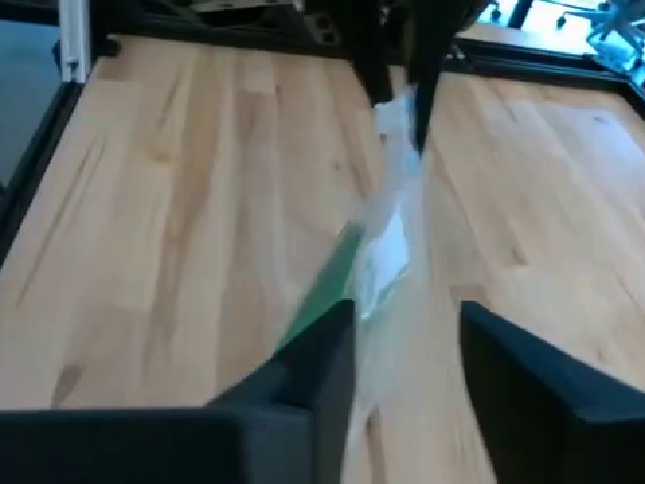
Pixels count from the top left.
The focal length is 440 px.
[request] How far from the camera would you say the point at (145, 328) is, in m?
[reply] 0.295
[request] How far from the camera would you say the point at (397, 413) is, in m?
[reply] 0.274
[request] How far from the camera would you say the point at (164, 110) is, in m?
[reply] 0.447
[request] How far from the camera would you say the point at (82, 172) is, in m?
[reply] 0.379
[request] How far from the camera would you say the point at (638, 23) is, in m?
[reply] 2.891
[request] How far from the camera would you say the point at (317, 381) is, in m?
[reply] 0.067
